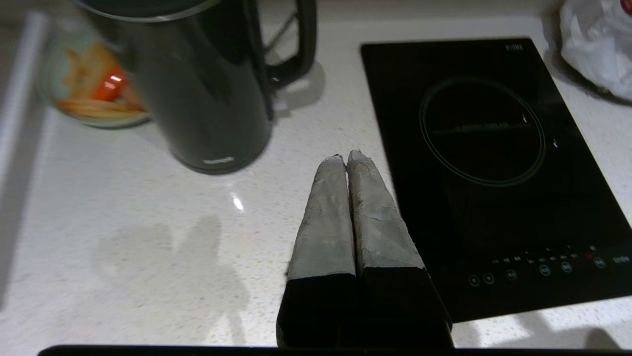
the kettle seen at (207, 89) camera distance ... 29cm
